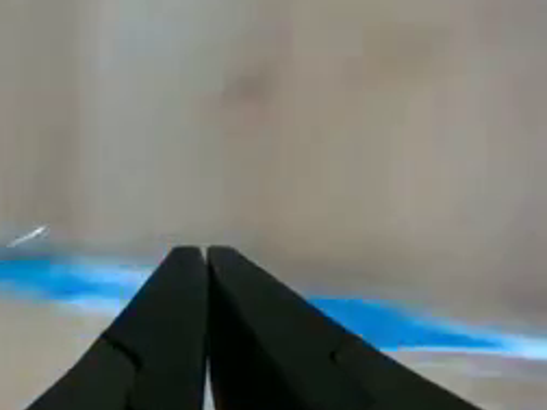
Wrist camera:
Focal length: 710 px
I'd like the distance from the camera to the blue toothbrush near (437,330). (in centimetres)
Roughly 19.2 centimetres
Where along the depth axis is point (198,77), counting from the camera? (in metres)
Roughly 0.176 metres
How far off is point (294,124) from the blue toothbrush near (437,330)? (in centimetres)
Roughly 6.4 centimetres
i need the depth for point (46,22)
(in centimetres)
Roughly 17.0 centimetres
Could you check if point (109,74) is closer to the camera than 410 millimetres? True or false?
True
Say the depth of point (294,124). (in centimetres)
Roughly 18.0 centimetres
